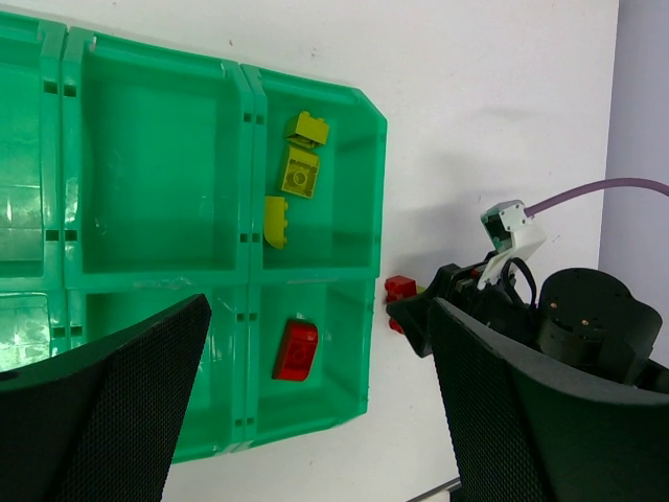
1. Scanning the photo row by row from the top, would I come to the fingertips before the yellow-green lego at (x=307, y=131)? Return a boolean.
false
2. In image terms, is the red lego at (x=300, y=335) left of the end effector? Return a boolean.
true
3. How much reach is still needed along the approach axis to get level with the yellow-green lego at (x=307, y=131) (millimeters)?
241 mm
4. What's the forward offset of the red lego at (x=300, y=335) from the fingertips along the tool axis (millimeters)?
116 mm
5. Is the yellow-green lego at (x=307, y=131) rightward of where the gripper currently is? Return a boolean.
false
